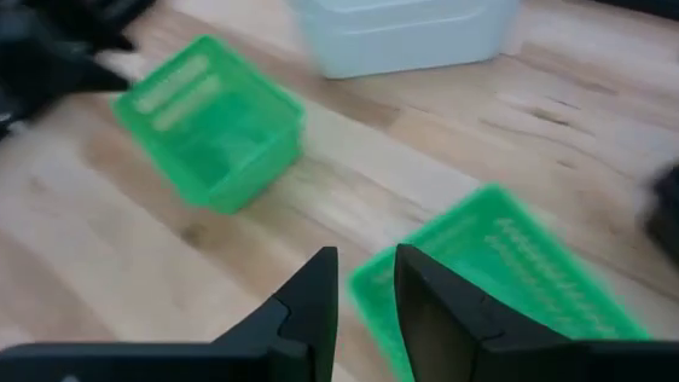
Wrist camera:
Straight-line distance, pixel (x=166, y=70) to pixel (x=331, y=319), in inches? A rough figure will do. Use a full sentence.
As the crow flies, pixel (x=166, y=70) to pixel (x=331, y=319) is 13 in.
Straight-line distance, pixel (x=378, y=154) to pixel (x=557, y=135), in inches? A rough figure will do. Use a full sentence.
As the crow flies, pixel (x=378, y=154) to pixel (x=557, y=135) is 6 in.
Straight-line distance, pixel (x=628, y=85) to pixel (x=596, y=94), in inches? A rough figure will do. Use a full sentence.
As the crow flies, pixel (x=628, y=85) to pixel (x=596, y=94) is 1 in.
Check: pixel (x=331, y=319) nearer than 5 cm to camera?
No
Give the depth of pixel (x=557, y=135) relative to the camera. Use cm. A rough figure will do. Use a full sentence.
The distance from the camera to pixel (x=557, y=135) is 33 cm.
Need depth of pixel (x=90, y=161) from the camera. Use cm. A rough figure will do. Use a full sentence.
From the viewpoint of this photo, pixel (x=90, y=161) is 40 cm away.
